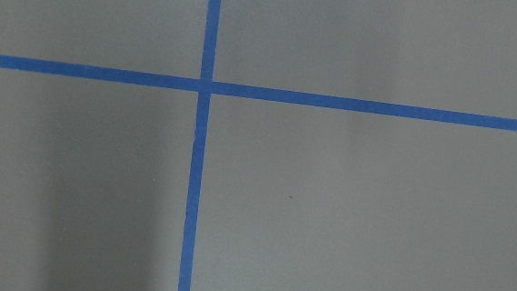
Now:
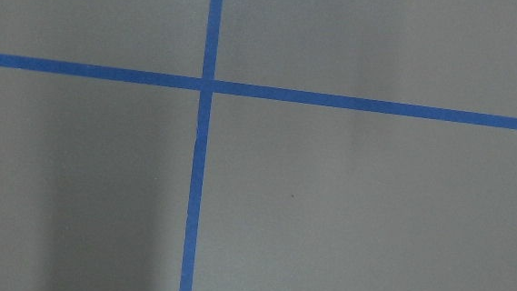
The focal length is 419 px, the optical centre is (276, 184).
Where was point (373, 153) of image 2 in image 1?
[371, 154]
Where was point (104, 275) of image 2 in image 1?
[102, 276]
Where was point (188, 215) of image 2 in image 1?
[186, 216]
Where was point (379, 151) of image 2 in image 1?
[377, 152]
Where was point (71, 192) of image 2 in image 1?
[69, 193]
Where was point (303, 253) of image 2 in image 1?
[302, 254]
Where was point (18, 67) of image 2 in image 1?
[17, 68]
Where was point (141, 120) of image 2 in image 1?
[139, 121]
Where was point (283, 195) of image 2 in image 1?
[282, 195]
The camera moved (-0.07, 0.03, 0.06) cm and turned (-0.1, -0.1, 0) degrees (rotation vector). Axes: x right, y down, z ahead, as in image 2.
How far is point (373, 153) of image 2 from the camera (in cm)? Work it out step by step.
Match in image 1: (371, 154)
Lens distortion: small
Without the rotation = (371, 154) rotated by (0.1, 0.1, 0) degrees = (372, 153)
Parallax in x = 372 - 373 = -1 px, too small to triangulate
Depth by eye ≈ 36.6 cm
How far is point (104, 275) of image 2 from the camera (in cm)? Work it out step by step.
Match in image 1: (102, 276)
Lens distortion: small
Without the rotation = (102, 276) rotated by (0.1, 0.1, 0) degrees = (103, 275)
Parallax in x = 103 - 104 = -1 px, too small to triangulate
Depth by eye ≈ 35.1 cm
